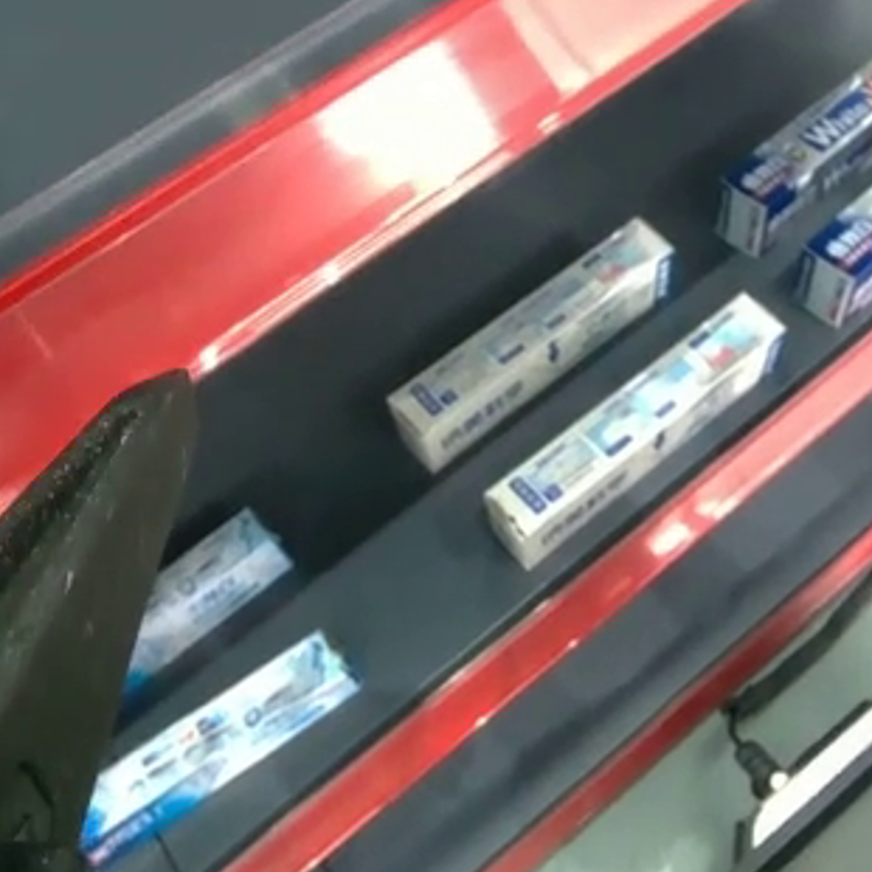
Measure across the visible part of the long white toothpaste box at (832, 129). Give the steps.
Actual size ≈ 6.0 cm
Opposite edges: (813, 105), (863, 166)
Size in pixels = √((863 − 813)² + (166 − 105)²) = 79 px
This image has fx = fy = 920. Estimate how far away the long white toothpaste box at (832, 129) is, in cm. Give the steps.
Depth = focal length × actual size / size in pixels = 920 × 6.0 / 79 = 69.9 cm
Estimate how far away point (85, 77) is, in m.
0.213
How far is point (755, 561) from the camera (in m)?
0.993
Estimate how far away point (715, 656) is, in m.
0.955
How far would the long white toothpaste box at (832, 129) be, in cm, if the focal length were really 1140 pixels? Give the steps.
Depth = focal length × actual size / size in pixels = 1140 × 6.0 / 79 = 86.6 cm
